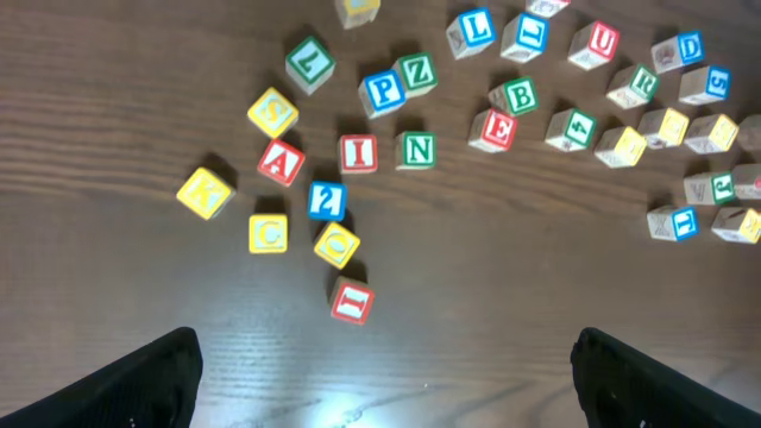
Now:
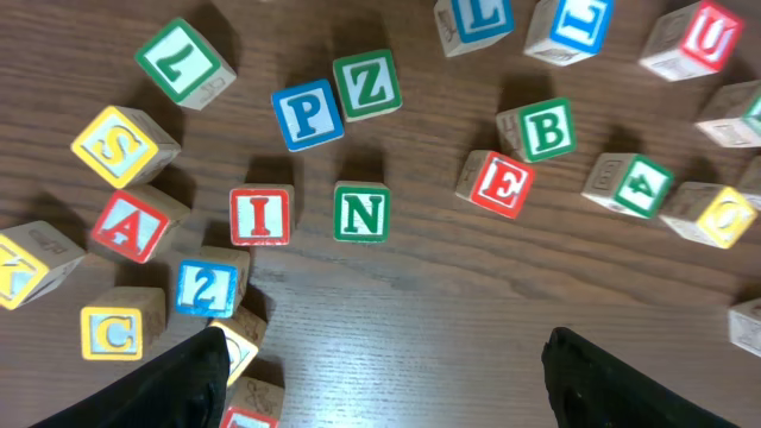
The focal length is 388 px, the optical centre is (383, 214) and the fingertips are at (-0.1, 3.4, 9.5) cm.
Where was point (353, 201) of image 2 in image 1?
[414, 141]
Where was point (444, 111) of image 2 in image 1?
[456, 92]
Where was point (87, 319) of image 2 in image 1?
[253, 224]
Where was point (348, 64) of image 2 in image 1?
[406, 60]
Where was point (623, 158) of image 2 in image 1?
[566, 112]
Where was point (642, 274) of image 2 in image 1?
[590, 193]
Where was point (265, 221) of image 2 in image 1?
[362, 156]
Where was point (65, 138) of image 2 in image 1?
[227, 115]
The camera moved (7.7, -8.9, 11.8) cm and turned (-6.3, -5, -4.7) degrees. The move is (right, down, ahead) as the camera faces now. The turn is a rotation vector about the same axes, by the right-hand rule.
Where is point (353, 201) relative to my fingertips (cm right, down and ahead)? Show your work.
In image 1: (414, 141)
Lens distortion: small
With the camera's turn undone = (414, 141) rotated by (6.3, 5, 4.7) degrees = (458, 99)
Disparity in x = 458 - 353 = 105 px
Pixels from centre = 458 - 383 = 75 px
Depth = (focal length * move right - pixels from centre * move ahead) / disparity = (388 * 7.7 - 75 * 11.8) / 105 = (2987.6 - 885) / 105 = 2102.6 / 105 = 20.0 cm
Right of the camera = (x - centre x) * depth / focal length = (353 - 383) * 20.0 / 388 = -1.5 cm
Down from the camera = (y - centre y) * depth / focal length = (201 - 214) * 20.0 / 388 = -0.7 cm
From the fingertips = (right, down, depth) - fingertips = (-1.5, -0.7, 20.0) - (-0.1, 3.4, 9.5) = (-1.4, -4.1, 10.5) cm
Is that point where the fingertips would close? no
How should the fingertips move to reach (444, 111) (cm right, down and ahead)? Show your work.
In image 1: (456, 92)
Lens distortion: small
With the camera's turn undone = (456, 92) rotated by (6.3, 5, 4.7) degrees = (508, 48)
Disparity in x = 508 - 444 = 64 px
Pixels from centre = 508 - 383 = 125 px
Depth = (focal length * move right - pixels from centre * move ahead) / disparity = (388 * 7.7 - 125 * 11.8) / 64 = (2987.6 - 1475) / 64 = 1512.6 / 64 = 23.6 cm
Right of the camera = (x - centre x) * depth / focal length = (444 - 383) * 23.6 / 388 = 3.7 cm
Down from the camera = (y - centre y) * depth / focal length = (111 - 214) * 23.6 / 388 = -6.3 cm
From the fingertips = (right, down, depth) - fingertips = (3.7, -6.3, 23.6) - (-0.1, 3.4, 9.5) = (3.8, -9.7, 14.1) cm
Is that point where the fingertips would close? no
